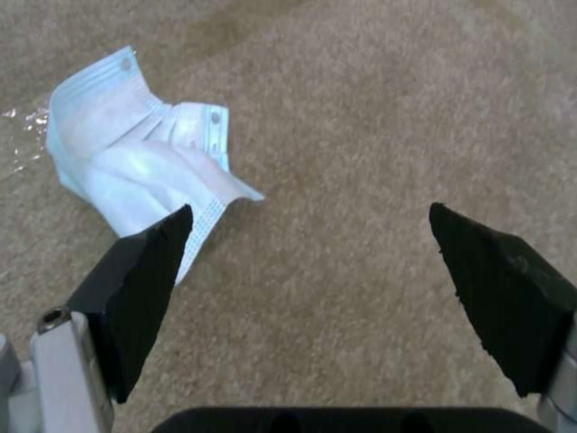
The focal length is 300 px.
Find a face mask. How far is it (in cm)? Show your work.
Position in the image: (141, 157)
Opposite edges: (99, 210), (195, 103)
Span in pixels = √((195 − 99)² + (210 − 103)²) = 144 px
Real span ≈ 8.6 cm
Depth = focal length × real span / span in pixels = 300 × 8.6 / 144 = 17.9 cm
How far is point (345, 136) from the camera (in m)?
0.244
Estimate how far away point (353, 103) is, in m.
0.264
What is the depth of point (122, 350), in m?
0.076
